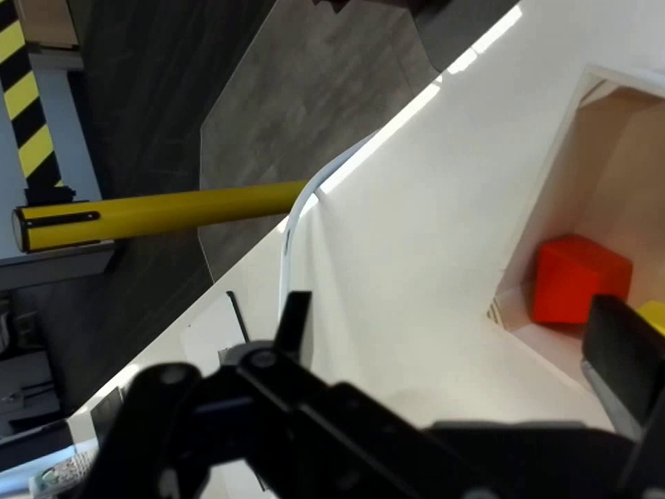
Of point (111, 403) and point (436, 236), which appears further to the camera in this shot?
point (111, 403)

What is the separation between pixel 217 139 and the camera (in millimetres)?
2562

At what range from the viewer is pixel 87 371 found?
5872 millimetres

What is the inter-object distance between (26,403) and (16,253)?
439.3cm

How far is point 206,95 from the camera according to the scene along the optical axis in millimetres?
2585

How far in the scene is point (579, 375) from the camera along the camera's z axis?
9.11 inches

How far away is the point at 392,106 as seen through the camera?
1536 mm

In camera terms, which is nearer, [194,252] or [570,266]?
[570,266]

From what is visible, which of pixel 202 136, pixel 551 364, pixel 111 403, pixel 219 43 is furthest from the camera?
pixel 202 136

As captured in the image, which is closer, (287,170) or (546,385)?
(546,385)

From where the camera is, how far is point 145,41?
312.0 centimetres

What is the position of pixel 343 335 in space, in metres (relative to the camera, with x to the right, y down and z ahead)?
(0.011, 0.078, 0.462)

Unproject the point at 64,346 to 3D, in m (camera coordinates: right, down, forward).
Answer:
(-3.422, 1.236, 6.634)

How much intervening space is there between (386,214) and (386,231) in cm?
1.4

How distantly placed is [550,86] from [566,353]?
0.475ft

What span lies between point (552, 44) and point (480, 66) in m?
0.047

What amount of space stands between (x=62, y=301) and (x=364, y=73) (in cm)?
593.5

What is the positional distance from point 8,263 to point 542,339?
409.0 centimetres

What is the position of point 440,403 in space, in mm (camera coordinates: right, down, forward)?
(81, 116, 380)

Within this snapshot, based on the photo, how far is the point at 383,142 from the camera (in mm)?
387

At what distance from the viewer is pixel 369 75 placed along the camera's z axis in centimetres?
159.7

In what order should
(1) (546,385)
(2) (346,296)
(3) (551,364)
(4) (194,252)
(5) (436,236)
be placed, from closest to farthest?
(3) (551,364) → (1) (546,385) → (5) (436,236) → (2) (346,296) → (4) (194,252)

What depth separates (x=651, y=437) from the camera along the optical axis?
8.1cm
